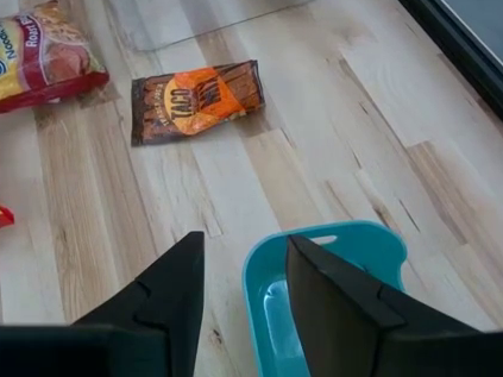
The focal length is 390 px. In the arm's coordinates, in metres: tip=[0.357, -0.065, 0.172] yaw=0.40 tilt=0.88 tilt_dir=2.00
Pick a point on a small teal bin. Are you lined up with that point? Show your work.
Small teal bin: at (362, 242)
Spot straight below the gripper: (235, 339)
Error right in the picture ~ 0.085 m
Error up in the picture ~ 0.054 m
Picture right, in the arm's axes = (cos(yaw), sin(yaw)) = (cos(0.40), sin(0.40)) = (0.921, 0.389)
Picture up, in the arm's axes = (-sin(yaw), cos(yaw)) = (-0.389, 0.921)
Move = error right * picture right + error up * picture up = 0.085 * (0.921, 0.389) + 0.054 * (-0.389, 0.921) = (0.057, 0.083) m
New position = tip + move = (0.357, -0.065) + (0.057, 0.083) = (0.414, 0.018) m
Distance to move = sqrt(0.057**2 + 0.083**2) = 0.101 m
Lined up (within 0.02 m)? 0.101 >= 0.02, so no
